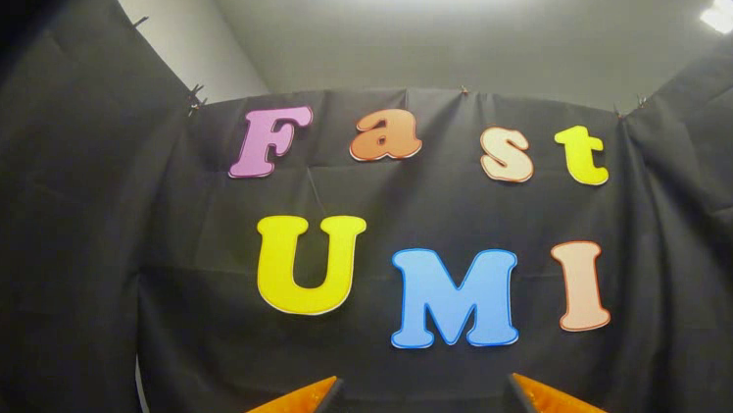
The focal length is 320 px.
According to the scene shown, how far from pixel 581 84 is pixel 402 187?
2.177 m

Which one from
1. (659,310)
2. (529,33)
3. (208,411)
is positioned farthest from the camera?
(529,33)

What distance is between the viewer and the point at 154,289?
916 millimetres

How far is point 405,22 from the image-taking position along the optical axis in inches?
78.27

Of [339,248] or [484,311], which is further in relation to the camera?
[339,248]

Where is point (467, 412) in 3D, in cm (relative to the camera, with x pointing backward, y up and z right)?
(-66.4, -63.1, 25.2)

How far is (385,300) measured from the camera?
0.834 metres

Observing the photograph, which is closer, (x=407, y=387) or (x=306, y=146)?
(x=407, y=387)

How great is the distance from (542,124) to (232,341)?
1.340 meters

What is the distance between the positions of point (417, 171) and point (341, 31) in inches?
74.60

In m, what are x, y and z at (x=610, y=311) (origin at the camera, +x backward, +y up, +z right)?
(-0.699, -0.334, 0.711)

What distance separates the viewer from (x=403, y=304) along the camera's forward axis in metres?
0.821

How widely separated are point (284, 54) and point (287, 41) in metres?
0.155

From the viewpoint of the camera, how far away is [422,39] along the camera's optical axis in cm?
210.5

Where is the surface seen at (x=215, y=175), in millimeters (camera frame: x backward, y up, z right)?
(-1102, 150, -564)

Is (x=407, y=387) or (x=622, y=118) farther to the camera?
(x=622, y=118)

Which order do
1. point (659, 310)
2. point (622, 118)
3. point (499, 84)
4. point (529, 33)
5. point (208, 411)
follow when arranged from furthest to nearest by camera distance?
point (499, 84) > point (529, 33) > point (622, 118) > point (208, 411) > point (659, 310)

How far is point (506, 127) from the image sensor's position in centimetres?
104.9

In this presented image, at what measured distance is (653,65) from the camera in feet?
4.991

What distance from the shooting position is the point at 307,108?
1191 millimetres

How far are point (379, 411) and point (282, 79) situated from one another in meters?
2.908

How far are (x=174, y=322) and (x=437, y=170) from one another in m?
1.029

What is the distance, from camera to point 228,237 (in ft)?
3.186
